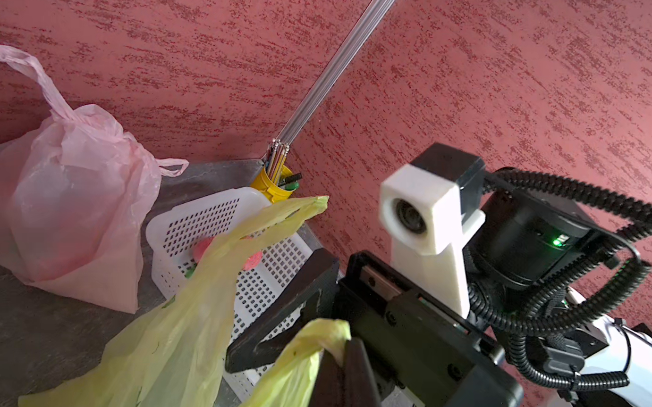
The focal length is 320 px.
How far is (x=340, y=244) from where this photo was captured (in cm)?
95.0

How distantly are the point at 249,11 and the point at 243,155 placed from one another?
16.90 inches

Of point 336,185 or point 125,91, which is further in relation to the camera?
point 336,185

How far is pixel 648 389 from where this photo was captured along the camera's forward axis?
0.283 m

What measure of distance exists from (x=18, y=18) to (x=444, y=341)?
1.785 ft

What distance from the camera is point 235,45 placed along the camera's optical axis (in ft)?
1.979

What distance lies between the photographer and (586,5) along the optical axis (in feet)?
1.900

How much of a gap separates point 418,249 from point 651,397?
0.319 meters

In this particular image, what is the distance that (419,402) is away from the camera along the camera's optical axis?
185 mm

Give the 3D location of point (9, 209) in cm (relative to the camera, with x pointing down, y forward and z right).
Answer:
(0.4, 37.9, -35.4)

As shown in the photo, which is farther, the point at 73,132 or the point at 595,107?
the point at 595,107

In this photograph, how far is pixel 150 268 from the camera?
54.9cm

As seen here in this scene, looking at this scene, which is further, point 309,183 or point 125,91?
point 309,183

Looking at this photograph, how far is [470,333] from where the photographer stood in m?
0.169

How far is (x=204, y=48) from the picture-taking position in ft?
1.854

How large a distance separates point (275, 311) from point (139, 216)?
341 millimetres

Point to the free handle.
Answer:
(286, 213)

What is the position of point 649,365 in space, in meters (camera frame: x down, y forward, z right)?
(0.133, 0.276, 0.286)
